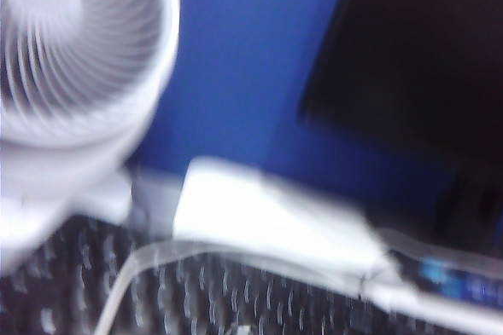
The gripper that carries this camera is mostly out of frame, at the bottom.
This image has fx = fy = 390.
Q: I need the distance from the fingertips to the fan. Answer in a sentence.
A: The fan is 284 mm away.
